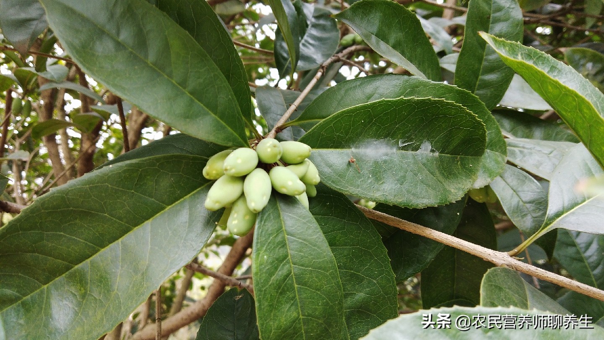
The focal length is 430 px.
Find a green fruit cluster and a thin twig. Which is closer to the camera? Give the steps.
Green fruit cluster: at (256, 180), depth ≈ 14.7 cm
Thin twig: at (219, 276), depth ≈ 30.4 cm
Comparison: 14.7 < 30.4
Closer: green fruit cluster
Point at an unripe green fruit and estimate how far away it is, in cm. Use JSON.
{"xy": [257, 189], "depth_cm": 14.5}
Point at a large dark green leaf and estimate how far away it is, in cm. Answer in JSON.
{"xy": [410, 88], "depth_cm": 18.5}
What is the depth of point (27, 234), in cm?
14.1
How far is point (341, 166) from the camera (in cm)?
17.0
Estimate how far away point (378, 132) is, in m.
0.171
